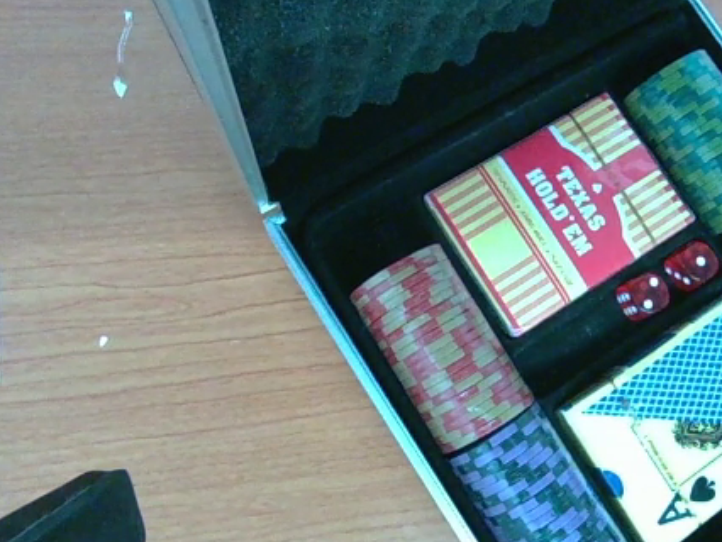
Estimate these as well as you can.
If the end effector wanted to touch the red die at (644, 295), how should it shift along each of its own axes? 83 mm to the right; 50 mm down; 170 mm forward.
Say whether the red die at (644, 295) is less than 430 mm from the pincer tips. Yes.
